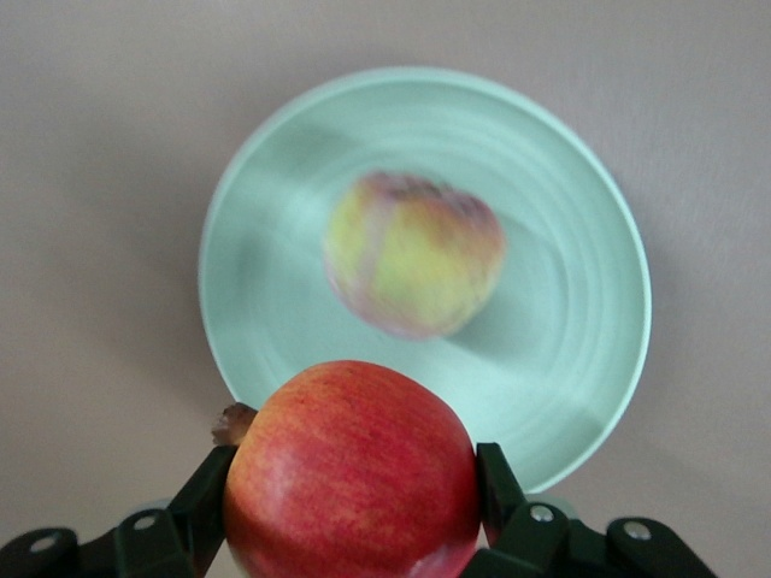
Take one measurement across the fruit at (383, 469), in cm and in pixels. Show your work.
Actual span ≈ 6.8 cm
Edges: (230, 469), (474, 469)
Span in the image = 474 - 230 = 244 px
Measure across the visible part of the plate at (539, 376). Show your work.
Actual span ≈ 21.9 cm
Edges: (214, 195), (648, 329)
Span in the image = √((648 - 214)² + (329 - 195)²) = 454 px
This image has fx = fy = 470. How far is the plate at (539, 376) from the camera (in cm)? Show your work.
Depth = focal length · actual span / span in the image = 470 · 21.9 / 454 = 22.7 cm
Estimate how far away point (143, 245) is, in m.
0.290
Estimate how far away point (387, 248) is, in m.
0.176
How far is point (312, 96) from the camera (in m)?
0.218
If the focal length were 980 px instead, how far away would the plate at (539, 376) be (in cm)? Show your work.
Depth = focal length · actual span / span in the image = 980 · 21.9 / 454 = 47.3 cm
